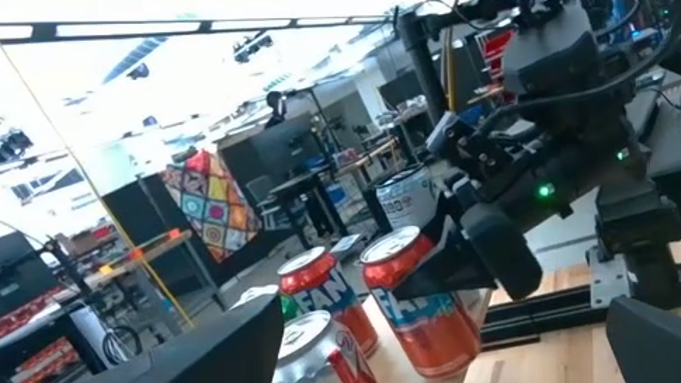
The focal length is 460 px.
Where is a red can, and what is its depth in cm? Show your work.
Location: (312, 279)
Opposite edges: (292, 259), (377, 344)
Span in the image = √((377 − 292)² + (344 − 259)²) = 120 px
True span ≈ 12.7 cm
Distance = focal length × true span ÷ span in the image = 460 × 12.7 ÷ 120 = 48.7 cm
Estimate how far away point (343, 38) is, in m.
5.04
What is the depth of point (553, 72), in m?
0.29
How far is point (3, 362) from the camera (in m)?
2.59
